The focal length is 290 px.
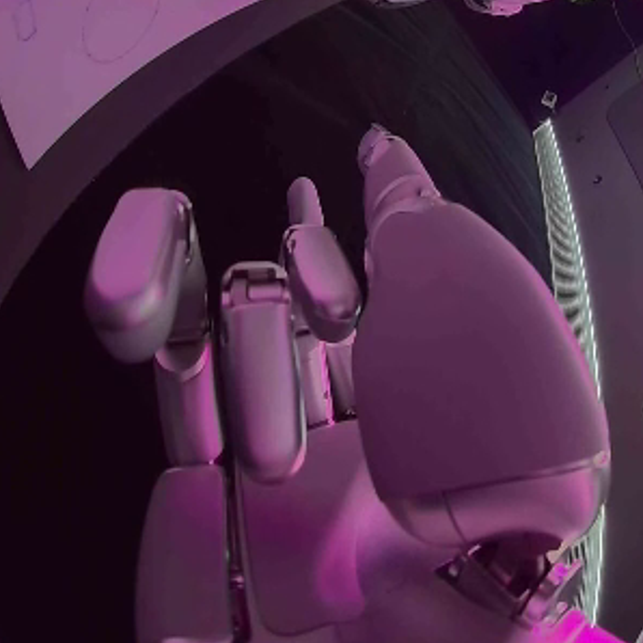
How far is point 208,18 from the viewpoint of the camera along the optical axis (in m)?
0.200

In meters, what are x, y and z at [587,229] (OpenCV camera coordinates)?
(1.948, -0.458, 1.485)

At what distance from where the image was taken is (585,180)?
5.139ft

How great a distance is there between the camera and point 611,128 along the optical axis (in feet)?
4.436

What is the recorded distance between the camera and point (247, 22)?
0.279 metres

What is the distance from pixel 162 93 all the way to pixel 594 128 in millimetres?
3067

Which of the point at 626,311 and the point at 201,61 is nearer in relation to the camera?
the point at 201,61

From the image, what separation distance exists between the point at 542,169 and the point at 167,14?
295.0cm

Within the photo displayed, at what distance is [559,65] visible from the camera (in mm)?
1676

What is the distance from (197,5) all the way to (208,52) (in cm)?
9.1

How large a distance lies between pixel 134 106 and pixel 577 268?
7.775 feet

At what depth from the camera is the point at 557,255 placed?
1708mm

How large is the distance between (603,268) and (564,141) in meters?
1.327

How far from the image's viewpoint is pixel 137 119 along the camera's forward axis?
0.231m

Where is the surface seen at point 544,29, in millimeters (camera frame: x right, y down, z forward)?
(1999, -2113, 1515)

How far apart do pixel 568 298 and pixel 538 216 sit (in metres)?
0.638

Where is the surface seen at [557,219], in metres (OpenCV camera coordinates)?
(1.942, -0.611, 1.794)

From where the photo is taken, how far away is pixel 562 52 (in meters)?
1.580

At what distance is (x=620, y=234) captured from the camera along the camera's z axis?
1216 millimetres
